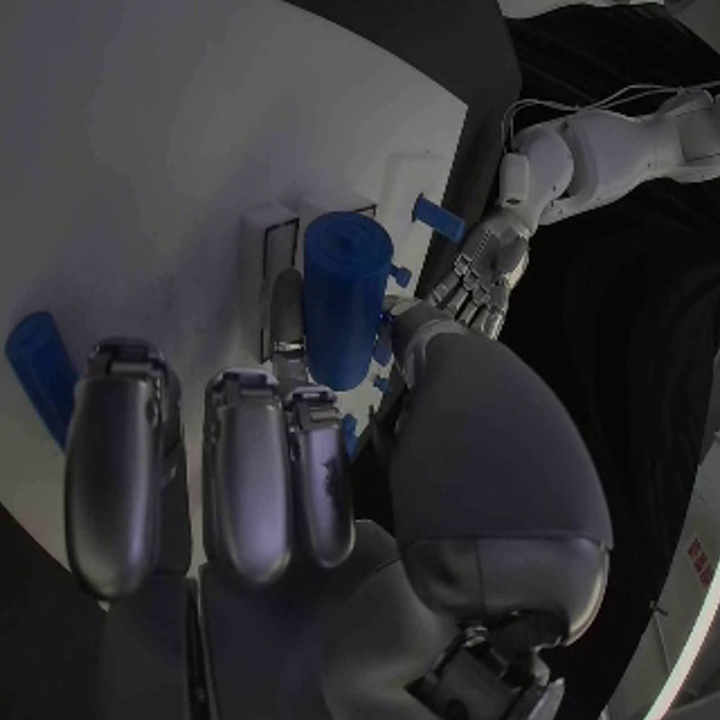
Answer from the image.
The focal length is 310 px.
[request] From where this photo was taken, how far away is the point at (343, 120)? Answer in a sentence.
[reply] The point at (343, 120) has a depth from the camera of 128 millimeters.
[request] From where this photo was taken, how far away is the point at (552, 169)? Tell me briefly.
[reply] The scene depth at the point at (552, 169) is 337 millimeters.
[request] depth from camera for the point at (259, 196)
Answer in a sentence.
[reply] The distance from the camera to the point at (259, 196) is 109 millimeters.
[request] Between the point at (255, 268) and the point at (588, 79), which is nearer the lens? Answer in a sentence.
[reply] The point at (588, 79) and the point at (255, 268) differ in depth, and the closer of them is the point at (255, 268).
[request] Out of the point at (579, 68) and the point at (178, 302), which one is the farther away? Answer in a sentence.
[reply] Looking at the point at (579, 68) and the point at (178, 302), the one further back is the point at (579, 68).
